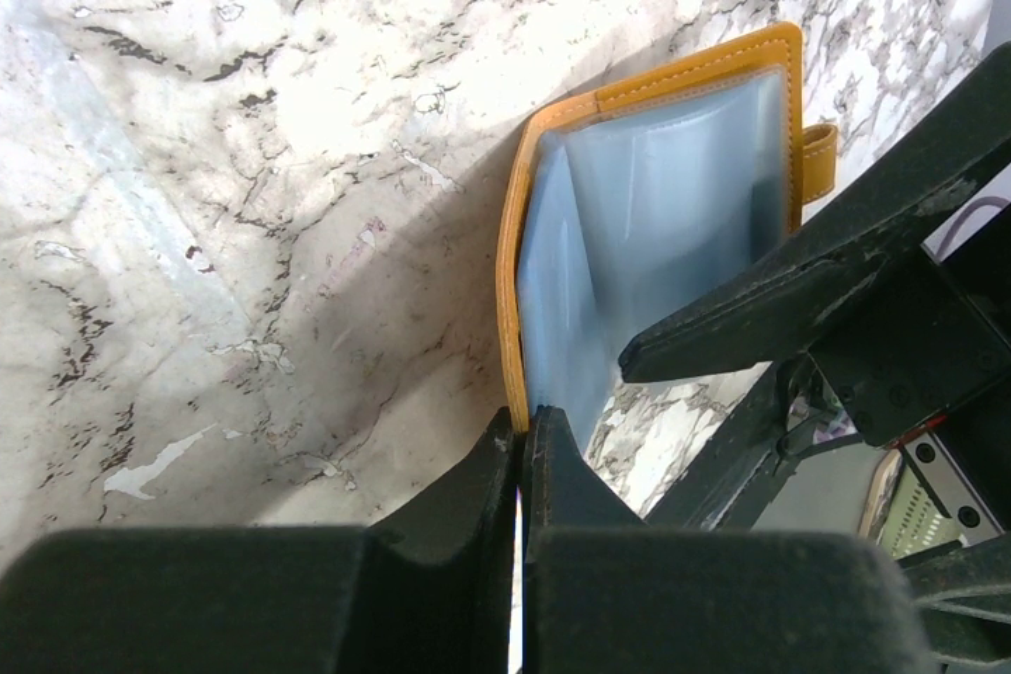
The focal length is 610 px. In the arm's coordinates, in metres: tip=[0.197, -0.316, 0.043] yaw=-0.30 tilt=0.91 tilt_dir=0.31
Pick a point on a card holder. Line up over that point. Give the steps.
Card holder: at (669, 172)
Going straight down, the gripper lands at: (444, 379)
Error right in the image ≈ 0.052 m
Error up in the image ≈ 0.054 m
Image right, in the arm's axes = (cos(yaw), sin(yaw)) = (cos(-0.30), sin(-0.30)) = (0.955, -0.296)
Image up, in the arm's axes = (-sin(yaw), cos(yaw)) = (0.296, 0.955)
Move = error right × image right + error up × image up = 0.052 × (0.955, -0.296) + 0.054 × (0.296, 0.955) = (0.066, 0.036) m
Goal = tip + move = (0.197, -0.316) + (0.066, 0.036) = (0.263, -0.280) m
Length of the move = √(0.066² + 0.036²) = 0.075 m
Lined up already (within 0.02 m)? 0.075 ≥ 0.02, so no
